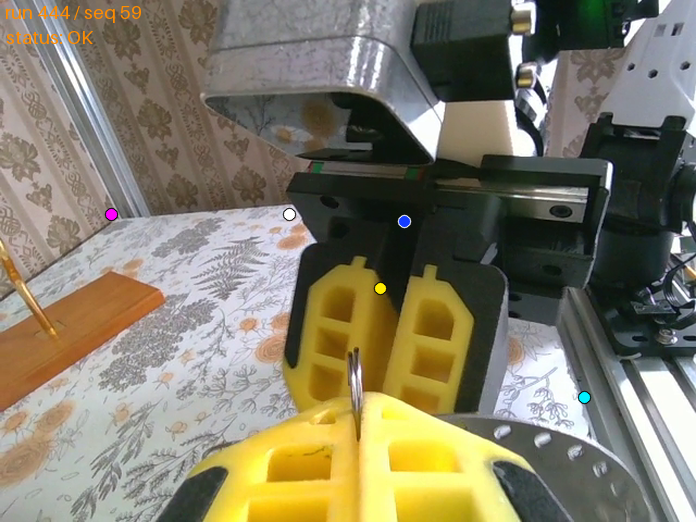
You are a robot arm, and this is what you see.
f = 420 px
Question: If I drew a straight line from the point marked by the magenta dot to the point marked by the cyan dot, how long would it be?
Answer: 82.4 cm

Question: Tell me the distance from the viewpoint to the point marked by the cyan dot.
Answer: 30.5 cm

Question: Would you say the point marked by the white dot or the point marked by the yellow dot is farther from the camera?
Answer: The point marked by the white dot

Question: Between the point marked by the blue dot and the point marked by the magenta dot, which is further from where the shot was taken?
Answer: The point marked by the magenta dot

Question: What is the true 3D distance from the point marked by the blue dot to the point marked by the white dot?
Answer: 55.8 cm

